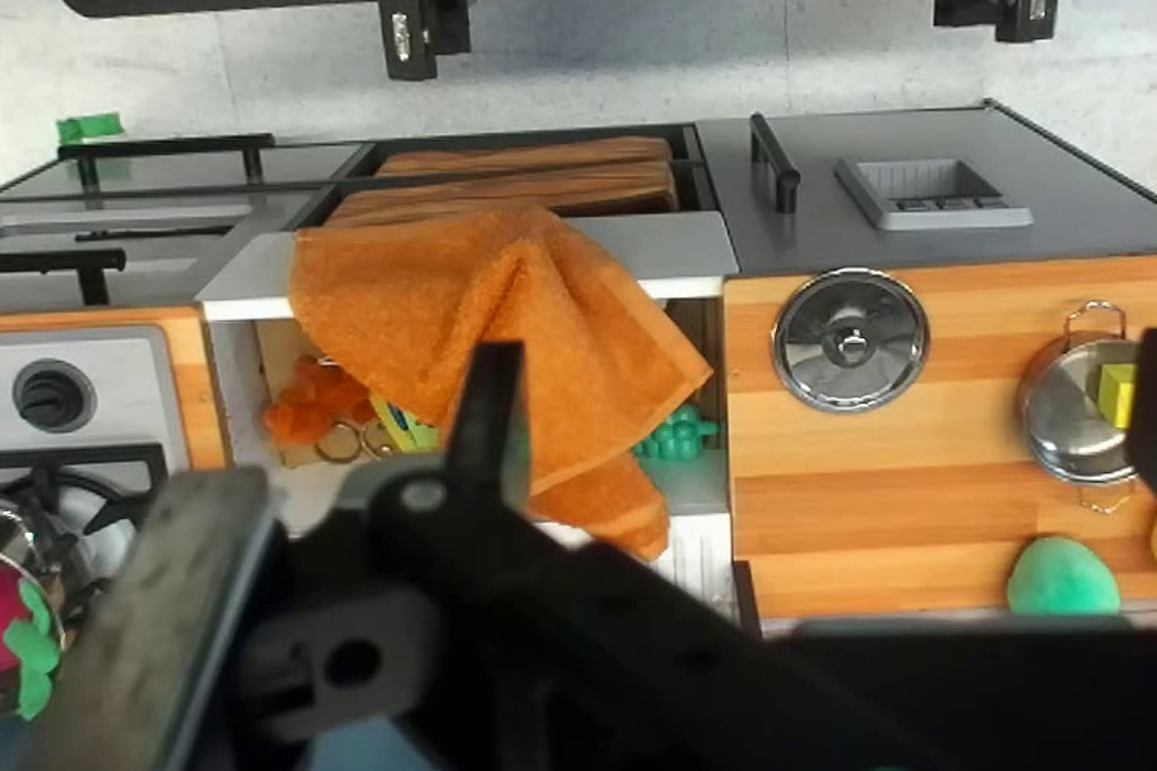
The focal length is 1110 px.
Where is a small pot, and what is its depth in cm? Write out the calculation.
Position in the image: (1074, 437)
Opposite edges: (1075, 484), (1079, 307)
Span in pixels = √((1079 - 1075)² + (484 - 307)²) = 177 px
Physical span ≈ 12.5 cm
Distance = focal length · physical span / span in pixels = 1110 · 12.5 / 177 = 78.4 cm
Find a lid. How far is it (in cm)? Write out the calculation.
Position in the image: (851, 328)
Opposite edges: (772, 340), (928, 340)
Span in pixels = 928 - 772 = 156 px
Physical span ≈ 10.2 cm
Distance = focal length · physical span / span in pixels = 1110 · 10.2 / 156 = 72.6 cm
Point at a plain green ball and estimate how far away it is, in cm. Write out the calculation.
Position in the image: (1060, 579)
Opposite edges: (1010, 575), (1112, 575)
Span in pixels = 1112 - 1010 = 102 px
Physical span ≈ 6.9 cm
Distance = focal length · physical span / span in pixels = 1110 · 6.9 / 102 = 75.1 cm
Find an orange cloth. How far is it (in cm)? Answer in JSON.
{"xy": [412, 290], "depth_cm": 70.3}
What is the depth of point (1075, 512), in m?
0.784
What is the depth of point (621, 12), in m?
1.295
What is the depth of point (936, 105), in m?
1.342
